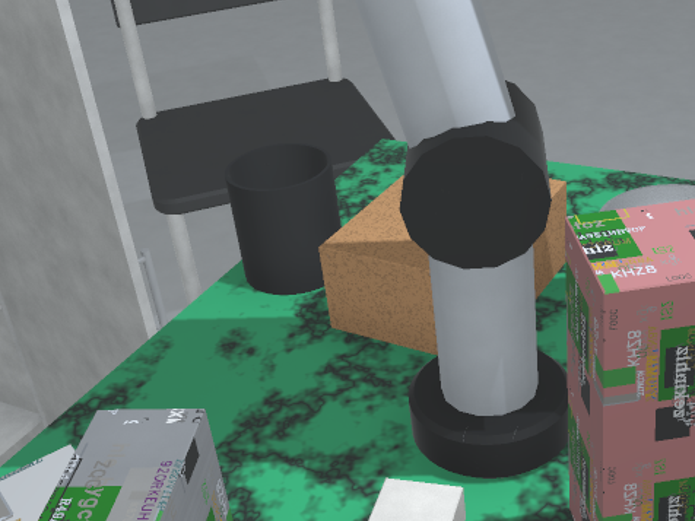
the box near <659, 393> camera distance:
48.2 cm
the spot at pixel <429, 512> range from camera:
59.1 cm
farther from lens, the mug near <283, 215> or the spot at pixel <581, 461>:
the mug near <283, 215>
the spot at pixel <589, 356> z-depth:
50.1 cm
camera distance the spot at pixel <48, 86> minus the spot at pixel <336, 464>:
52.9 cm
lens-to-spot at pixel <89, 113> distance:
117.7 cm
